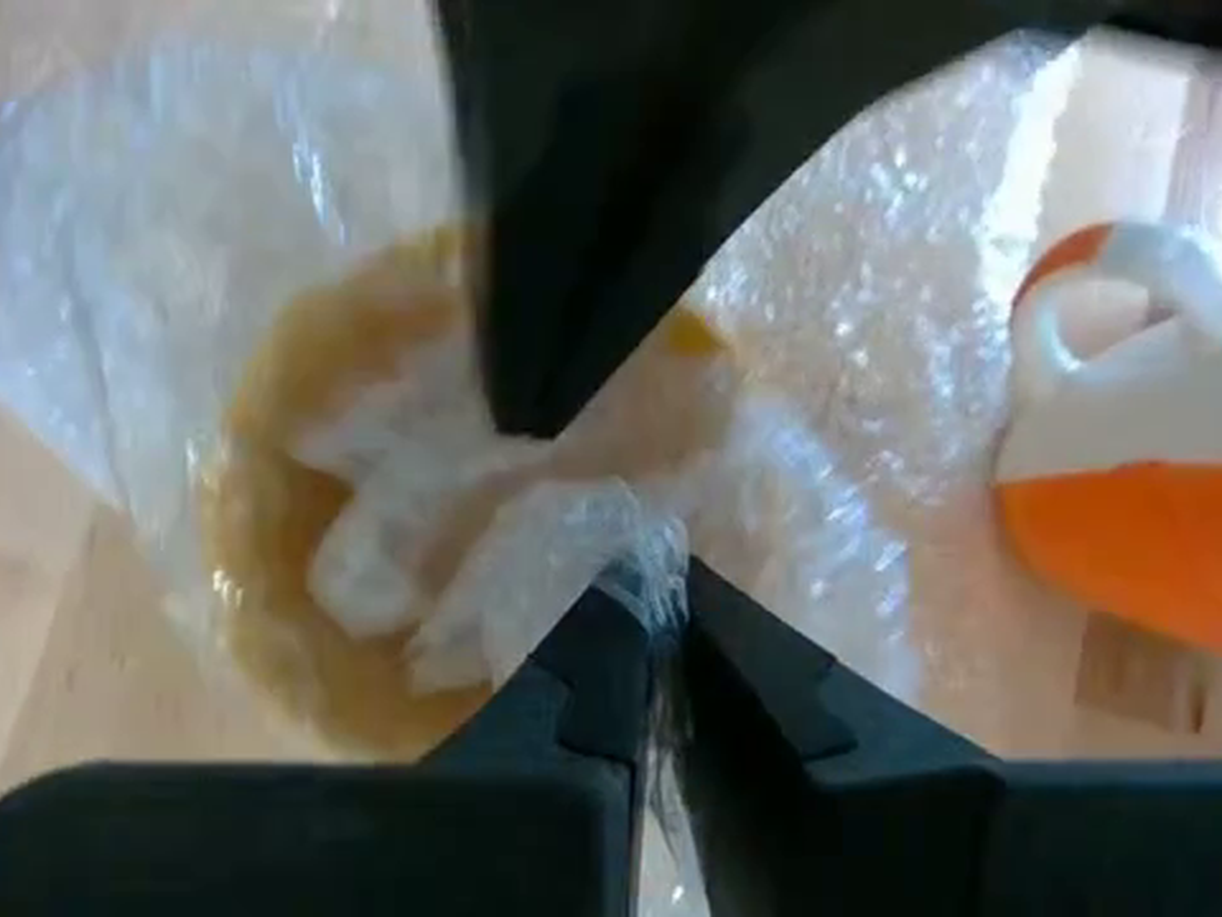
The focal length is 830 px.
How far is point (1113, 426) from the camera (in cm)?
19.3
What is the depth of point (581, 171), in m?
0.07
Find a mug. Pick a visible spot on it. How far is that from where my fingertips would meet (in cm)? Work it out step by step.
Where the fingertips would meet: pixel (678, 602), depth ≈ 10.9 cm
Mug: pixel (1205, 457), depth ≈ 16.7 cm
Ahead = object depth - fingertip depth = 16.7 - 10.9 = 5.8 cm
Right of the fingertips ≈ 11.3 cm
Down from the fingertips ≈ -1.9 cm
Distance = √(ahead² + right² + down²) = √(5.8² + 11.3² + (-1.9)²) = 12.8 cm
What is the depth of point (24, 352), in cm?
18.0
